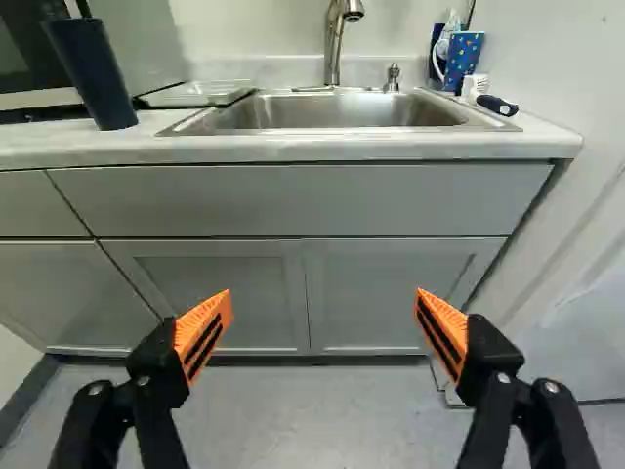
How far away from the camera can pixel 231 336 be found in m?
0.77

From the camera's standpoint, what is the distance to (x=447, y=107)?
556 mm

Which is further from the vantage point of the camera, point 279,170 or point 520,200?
point 520,200

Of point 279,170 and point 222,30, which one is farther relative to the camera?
point 222,30

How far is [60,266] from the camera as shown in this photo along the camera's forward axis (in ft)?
1.79

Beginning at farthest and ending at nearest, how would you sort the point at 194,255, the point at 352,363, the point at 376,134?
1. the point at 352,363
2. the point at 194,255
3. the point at 376,134

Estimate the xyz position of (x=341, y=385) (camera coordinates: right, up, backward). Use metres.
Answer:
(0.068, -0.504, -0.842)

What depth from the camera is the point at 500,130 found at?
39.7 centimetres

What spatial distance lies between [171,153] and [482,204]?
0.58 meters

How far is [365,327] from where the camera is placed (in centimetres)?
74.5

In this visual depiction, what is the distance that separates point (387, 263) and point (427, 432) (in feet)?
2.02

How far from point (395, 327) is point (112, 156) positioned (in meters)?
0.81

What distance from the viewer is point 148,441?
0.270 feet

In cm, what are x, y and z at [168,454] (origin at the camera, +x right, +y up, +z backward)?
(-5.3, -7.2, -7.9)

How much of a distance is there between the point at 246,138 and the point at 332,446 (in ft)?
2.87

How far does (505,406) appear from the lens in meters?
0.09

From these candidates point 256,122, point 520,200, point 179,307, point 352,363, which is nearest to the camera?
point 520,200

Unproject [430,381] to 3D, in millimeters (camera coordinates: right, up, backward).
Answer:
(394, -496, -849)

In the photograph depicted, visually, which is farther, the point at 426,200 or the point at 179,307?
the point at 179,307

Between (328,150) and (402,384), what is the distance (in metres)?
0.85

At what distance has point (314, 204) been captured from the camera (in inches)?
17.96

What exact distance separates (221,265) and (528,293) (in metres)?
0.68

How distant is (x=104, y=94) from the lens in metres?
0.41
